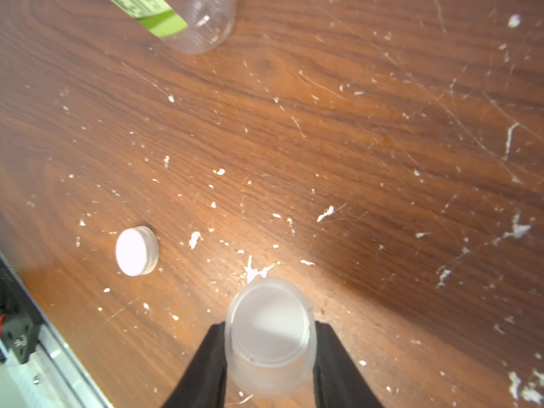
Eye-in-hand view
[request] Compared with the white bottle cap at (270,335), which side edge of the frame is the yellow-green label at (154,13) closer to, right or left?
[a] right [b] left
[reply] b
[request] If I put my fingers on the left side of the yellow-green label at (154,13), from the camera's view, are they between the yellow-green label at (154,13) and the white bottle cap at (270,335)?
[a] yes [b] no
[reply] b
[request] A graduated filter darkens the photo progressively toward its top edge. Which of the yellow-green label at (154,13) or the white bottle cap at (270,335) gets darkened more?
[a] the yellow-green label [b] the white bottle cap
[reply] a
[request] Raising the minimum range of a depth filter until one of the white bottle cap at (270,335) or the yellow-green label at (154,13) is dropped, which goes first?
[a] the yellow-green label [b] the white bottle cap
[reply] b
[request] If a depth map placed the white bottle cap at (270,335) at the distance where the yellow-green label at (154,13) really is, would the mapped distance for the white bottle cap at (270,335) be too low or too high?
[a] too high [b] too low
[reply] a
